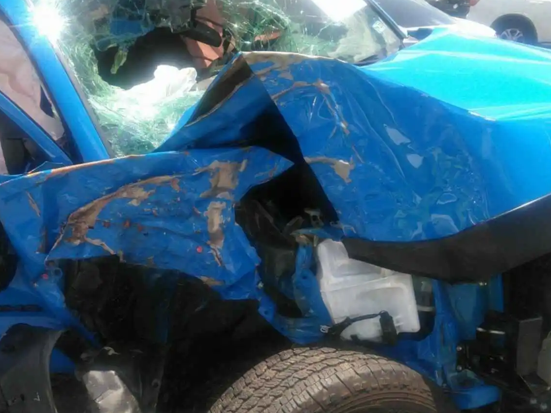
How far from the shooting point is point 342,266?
1988mm

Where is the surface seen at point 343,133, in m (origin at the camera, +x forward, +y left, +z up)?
(1.82, -0.18, 0.19)

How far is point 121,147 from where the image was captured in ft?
7.10

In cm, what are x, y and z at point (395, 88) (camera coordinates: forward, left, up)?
(182, -31, 31)

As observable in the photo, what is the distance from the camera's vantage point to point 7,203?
1.87 meters

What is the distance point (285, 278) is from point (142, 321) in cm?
63

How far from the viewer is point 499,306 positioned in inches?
80.5

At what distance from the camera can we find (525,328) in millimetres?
1890

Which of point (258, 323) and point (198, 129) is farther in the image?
point (258, 323)

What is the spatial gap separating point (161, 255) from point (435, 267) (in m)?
0.77

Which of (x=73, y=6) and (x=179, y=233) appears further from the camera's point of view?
(x=73, y=6)

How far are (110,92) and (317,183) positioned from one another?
81cm

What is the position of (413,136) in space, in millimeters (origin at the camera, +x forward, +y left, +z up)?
(1815, -359, 181)

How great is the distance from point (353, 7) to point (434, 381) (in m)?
1.90

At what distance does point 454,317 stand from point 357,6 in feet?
5.81

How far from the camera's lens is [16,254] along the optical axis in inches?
79.7

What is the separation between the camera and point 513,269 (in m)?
2.05

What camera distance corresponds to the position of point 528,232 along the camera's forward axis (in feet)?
5.91

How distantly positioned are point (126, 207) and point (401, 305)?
0.84 meters

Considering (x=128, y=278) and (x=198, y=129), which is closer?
(x=198, y=129)

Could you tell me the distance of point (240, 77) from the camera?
5.88 ft
